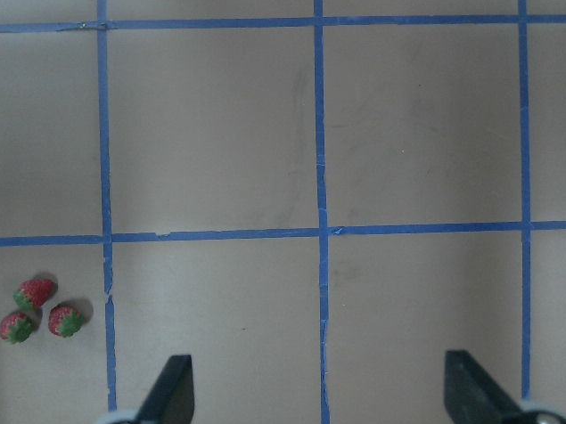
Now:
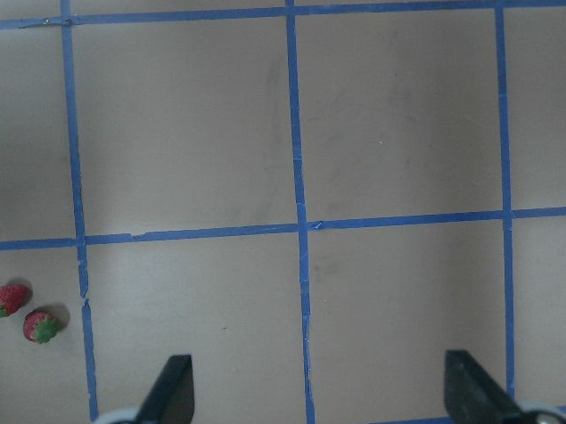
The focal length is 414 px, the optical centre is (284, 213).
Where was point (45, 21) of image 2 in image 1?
[82, 25]
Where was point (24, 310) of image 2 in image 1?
[49, 304]
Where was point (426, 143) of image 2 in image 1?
[448, 153]
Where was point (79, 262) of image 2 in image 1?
[105, 259]
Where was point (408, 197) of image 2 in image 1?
[429, 205]
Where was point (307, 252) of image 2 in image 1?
[328, 257]
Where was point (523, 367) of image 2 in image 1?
[539, 378]
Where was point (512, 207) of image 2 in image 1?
[532, 219]
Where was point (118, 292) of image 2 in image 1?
[142, 290]
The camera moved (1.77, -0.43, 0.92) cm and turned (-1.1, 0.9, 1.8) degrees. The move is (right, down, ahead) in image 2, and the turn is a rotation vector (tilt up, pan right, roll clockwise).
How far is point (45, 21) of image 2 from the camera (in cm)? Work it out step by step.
Match in image 1: (82, 25)
Lens distortion: small
Corrected for the turn = (82, 25) rotated by (1.1, -0.9, -1.8) degrees = (66, 20)
Parallax in x = 66 − 45 = 21 px
Pixels from centre = 66 − 284 = -218 px
Depth = (focal length × move right − pixels from centre × move ahead) ÷ parallax = (414 × 1.77 − (-218) × 0.92) ÷ 21 = (732.78 − (-200.56)) ÷ 21 = 933.34 ÷ 21 = 44.4 cm
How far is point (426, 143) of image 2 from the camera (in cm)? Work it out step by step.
Match in image 1: (448, 153)
Lens distortion: small
Corrected for the turn = (448, 153) rotated by (1.1, -0.9, -1.8) degrees = (439, 140)
Parallax in x = 439 − 426 = 13 px
Pixels from centre = 439 − 284 = 155 px
Depth = (focal length × move right − pixels from centre × move ahead) ÷ parallax = (414 × 1.77 − 155 × 0.92) ÷ 13 = (732.78 − 142.6) ÷ 13 = 590.18 ÷ 13 = 45.4 cm
